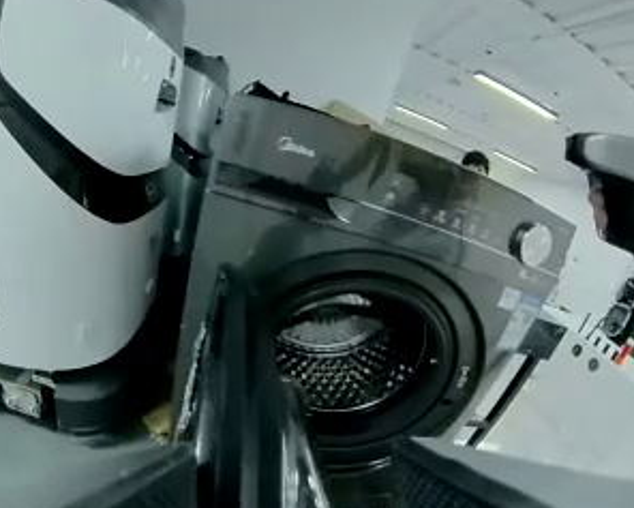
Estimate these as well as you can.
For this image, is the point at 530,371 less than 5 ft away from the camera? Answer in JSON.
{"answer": true}
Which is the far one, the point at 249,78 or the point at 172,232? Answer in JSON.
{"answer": "point at 249,78"}
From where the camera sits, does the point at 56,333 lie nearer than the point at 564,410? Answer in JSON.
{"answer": true}
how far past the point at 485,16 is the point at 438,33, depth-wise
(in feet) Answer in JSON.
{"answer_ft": 2.3}
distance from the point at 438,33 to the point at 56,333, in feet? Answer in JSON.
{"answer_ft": 14.2}
